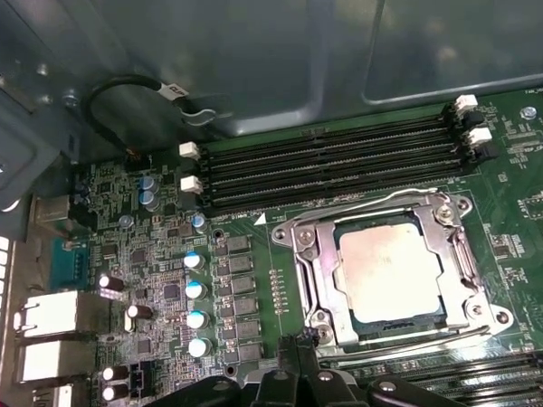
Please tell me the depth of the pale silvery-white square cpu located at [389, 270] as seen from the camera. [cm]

around 16.6 cm

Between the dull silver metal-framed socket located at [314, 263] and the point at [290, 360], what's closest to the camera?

the point at [290, 360]

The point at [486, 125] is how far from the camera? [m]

around 0.197 m

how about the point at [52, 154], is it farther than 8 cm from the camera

yes

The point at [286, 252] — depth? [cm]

around 18.1 cm

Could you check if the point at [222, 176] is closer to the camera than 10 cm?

no

